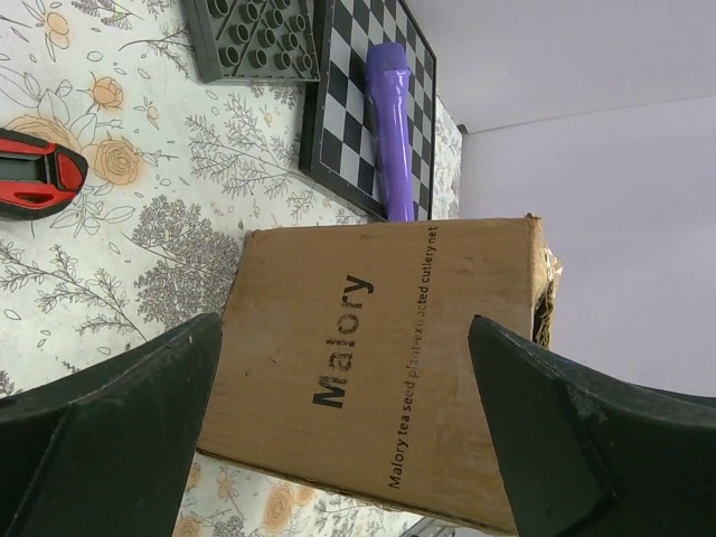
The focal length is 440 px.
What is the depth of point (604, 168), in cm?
80.0
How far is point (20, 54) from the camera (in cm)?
21.4
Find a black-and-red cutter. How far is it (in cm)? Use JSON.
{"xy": [43, 173], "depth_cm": 20.9}
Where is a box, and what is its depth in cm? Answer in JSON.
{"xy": [347, 394], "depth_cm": 25.8}
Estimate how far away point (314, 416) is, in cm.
26.2
